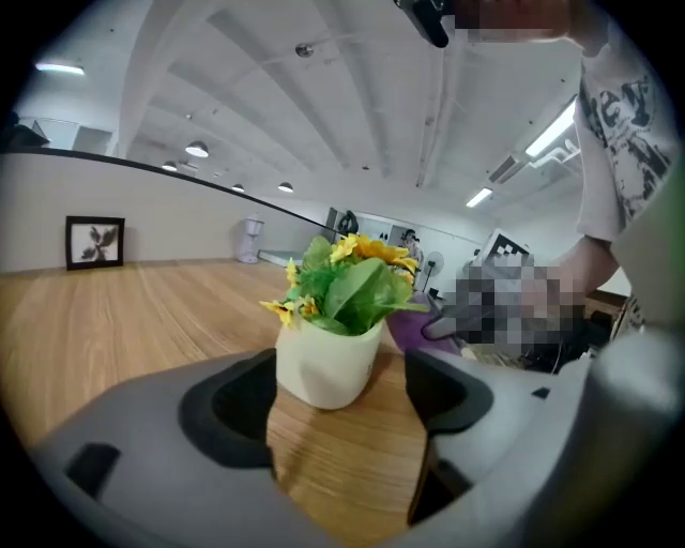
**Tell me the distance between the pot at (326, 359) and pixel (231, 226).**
60.3 cm

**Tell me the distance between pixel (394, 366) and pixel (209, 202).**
64.7 cm

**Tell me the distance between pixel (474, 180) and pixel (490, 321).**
501.9 cm

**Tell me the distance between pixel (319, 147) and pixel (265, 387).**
543.0 cm

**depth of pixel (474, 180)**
317.3 cm

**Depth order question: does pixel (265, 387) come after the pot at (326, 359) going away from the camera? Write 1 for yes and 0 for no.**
0

